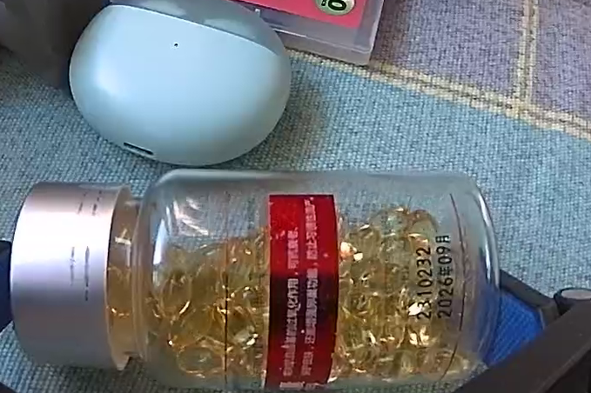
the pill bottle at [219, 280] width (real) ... 0.041 m
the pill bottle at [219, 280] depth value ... 0.107 m
